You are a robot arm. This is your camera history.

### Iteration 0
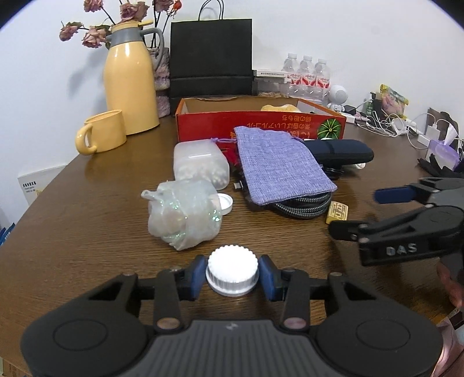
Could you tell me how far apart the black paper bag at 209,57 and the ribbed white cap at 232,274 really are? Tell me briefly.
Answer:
I'd say 65.8 cm.
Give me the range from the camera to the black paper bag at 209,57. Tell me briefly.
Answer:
It's 54.0 cm away.
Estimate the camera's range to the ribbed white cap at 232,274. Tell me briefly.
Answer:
Looks like 13.3 cm.
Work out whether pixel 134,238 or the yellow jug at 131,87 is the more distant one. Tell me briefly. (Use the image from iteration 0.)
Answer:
My answer is the yellow jug at 131,87.

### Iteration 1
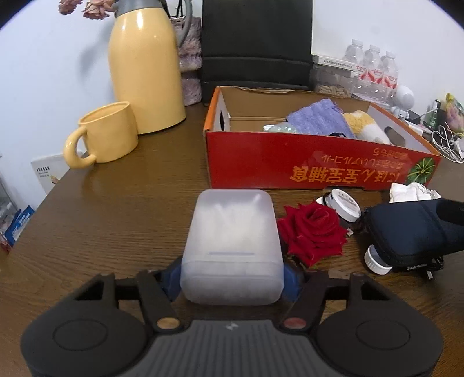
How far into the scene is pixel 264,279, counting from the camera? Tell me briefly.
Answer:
Roughly 10.8 cm from the viewpoint.

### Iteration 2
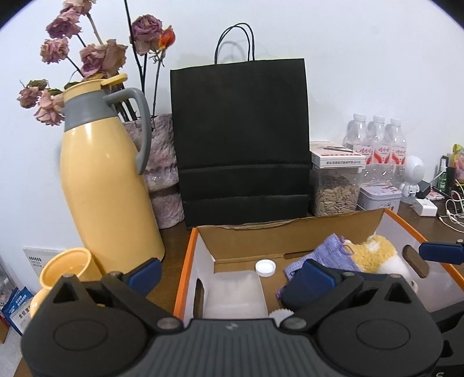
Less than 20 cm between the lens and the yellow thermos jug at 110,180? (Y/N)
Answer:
N.

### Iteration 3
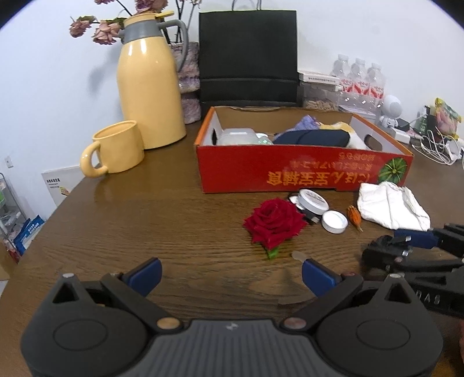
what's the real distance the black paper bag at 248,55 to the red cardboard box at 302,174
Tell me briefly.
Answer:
Around 38.9 cm.
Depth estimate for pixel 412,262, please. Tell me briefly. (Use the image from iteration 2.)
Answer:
Looks like 23.5 cm.
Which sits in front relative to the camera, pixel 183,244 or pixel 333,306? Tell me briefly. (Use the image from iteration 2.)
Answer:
Pixel 333,306 is closer to the camera.
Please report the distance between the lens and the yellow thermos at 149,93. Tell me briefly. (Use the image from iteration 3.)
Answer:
I'd estimate 36.9 cm.
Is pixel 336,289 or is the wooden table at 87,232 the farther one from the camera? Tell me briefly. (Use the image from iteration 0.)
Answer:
The wooden table at 87,232, I'd say.
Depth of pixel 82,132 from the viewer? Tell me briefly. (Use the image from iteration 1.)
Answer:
About 25.3 cm.
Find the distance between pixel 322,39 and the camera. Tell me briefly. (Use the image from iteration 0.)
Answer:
Close to 59.4 cm.
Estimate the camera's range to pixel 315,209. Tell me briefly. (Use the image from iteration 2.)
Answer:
Roughly 43.9 cm.
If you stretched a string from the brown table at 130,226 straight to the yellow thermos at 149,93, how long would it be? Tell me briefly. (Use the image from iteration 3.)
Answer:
Somewhere around 28.5 cm.
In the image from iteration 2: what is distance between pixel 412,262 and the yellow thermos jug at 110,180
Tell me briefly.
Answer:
Roughly 45.6 cm.
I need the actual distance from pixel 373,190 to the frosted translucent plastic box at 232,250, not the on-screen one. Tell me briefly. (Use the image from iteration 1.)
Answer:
~22.7 cm
